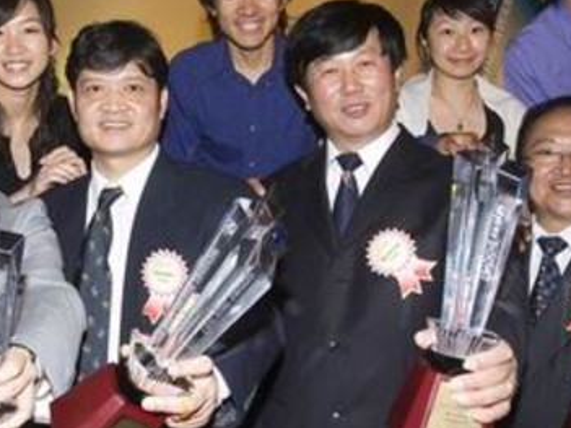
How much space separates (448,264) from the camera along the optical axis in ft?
5.81

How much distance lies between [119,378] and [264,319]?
466 millimetres

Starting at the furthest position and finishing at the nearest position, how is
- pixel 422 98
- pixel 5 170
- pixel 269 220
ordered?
pixel 422 98 → pixel 5 170 → pixel 269 220

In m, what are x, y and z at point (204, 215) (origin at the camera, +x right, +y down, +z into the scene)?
(-0.19, 0.00, 2.15)

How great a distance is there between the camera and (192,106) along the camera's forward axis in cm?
331

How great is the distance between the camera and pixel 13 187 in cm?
266

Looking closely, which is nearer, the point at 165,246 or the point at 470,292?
the point at 470,292

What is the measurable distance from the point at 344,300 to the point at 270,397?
0.99 feet

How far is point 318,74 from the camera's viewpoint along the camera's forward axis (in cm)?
229

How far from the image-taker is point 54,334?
1781 millimetres

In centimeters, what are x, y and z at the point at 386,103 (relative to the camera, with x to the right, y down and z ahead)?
(23, -26, 224)

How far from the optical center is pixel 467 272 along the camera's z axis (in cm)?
173

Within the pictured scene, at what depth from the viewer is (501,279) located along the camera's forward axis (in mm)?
1872

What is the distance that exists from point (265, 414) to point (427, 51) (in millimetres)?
1781

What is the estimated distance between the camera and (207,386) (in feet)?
5.39

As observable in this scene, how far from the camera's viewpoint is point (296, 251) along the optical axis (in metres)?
2.20

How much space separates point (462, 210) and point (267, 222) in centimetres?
40

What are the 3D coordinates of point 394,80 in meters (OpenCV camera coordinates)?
(0.26, -0.32, 2.31)

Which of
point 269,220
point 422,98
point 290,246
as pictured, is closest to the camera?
point 269,220

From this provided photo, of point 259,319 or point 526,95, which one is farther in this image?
point 526,95

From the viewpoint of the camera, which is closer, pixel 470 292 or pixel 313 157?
pixel 470 292

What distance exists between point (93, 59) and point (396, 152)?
2.45 ft

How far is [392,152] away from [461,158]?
44 centimetres
